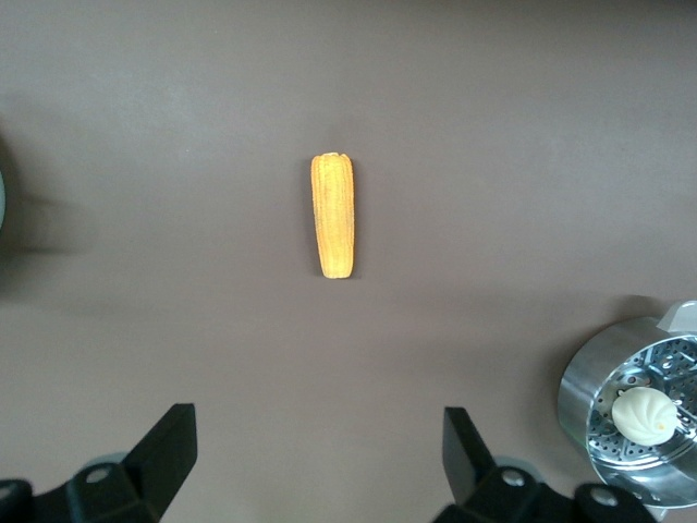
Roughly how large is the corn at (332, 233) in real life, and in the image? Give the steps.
Physical size ≈ 15.3 cm
Opposite edges: (332, 153), (332, 278)
Size in pixels = 278 - 153 = 125 px
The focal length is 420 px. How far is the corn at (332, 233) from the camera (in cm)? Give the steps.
Depth = focal length · physical size / size in pixels = 420 · 15.3 / 125 = 51.4 cm
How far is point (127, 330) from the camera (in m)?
0.575
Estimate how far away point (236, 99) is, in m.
0.522
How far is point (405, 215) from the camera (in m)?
0.551
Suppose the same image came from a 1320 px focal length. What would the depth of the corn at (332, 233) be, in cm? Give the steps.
Depth = focal length · physical size / size in pixels = 1320 · 15.3 / 125 = 161.6 cm
